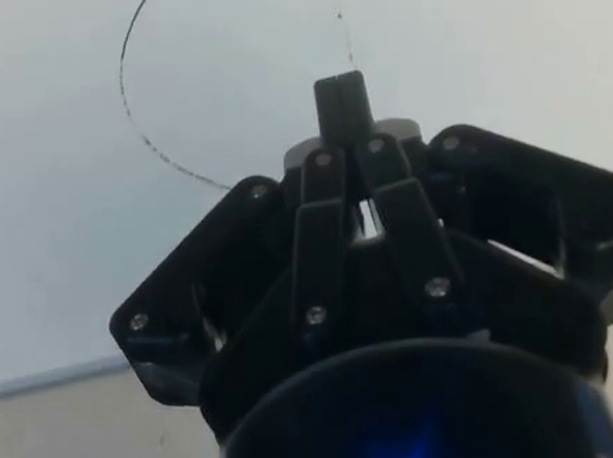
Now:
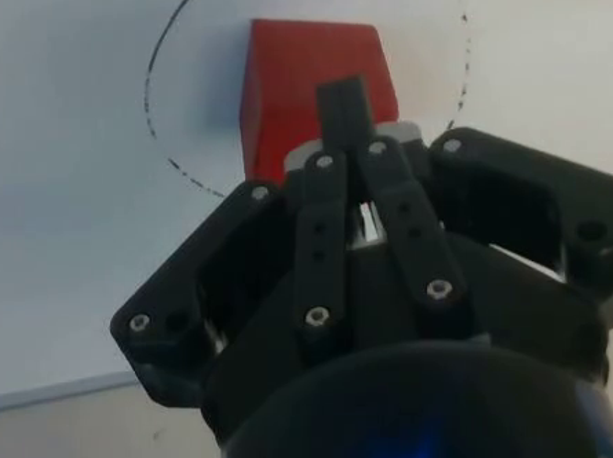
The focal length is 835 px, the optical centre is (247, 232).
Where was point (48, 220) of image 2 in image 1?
[59, 195]
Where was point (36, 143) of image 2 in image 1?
[46, 124]
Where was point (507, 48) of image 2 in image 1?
[381, 42]
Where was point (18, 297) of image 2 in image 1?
[40, 271]
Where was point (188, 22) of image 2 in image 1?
[145, 22]
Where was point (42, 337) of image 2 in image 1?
[60, 314]
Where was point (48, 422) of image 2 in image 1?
[70, 412]
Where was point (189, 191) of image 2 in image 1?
[162, 169]
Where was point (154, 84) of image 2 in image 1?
[127, 73]
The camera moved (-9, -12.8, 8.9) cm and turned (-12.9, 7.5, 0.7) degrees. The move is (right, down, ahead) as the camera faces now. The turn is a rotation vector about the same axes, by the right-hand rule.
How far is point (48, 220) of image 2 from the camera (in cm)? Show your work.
Match in image 1: (59, 195)
Lens distortion: small
With the camera's turn undone = (59, 195) rotated by (12.9, -7.5, -0.7) degrees = (-72, -1)
Disparity in y = -1 - 220 = -221 px
Pixels from centre = -1 - 232 = -233 px
Depth = (focal length * move down - pixels from centre * move ahead) / disparity = (835 * (-12.8) - (-233) * 8.9) / (-221) = (-10688 - (-2073.7)) / (-221) = -8614.3 / (-221) = 39.0 cm
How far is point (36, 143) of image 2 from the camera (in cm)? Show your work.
Match in image 1: (46, 124)
Lens distortion: small
With the camera's turn undone = (46, 124) rotated by (12.9, -7.5, -0.7) degrees = (-93, -82)
Disparity in y = -82 - 143 = -225 px
Pixels from centre = -82 - 232 = -314 px
Depth = (focal length * move down - pixels from centre * move ahead) / disparity = (835 * (-12.8) - (-314) * 8.9) / (-225) = (-10688 - (-2794.6)) / (-225) = -7893.4 / (-225) = 35.1 cm
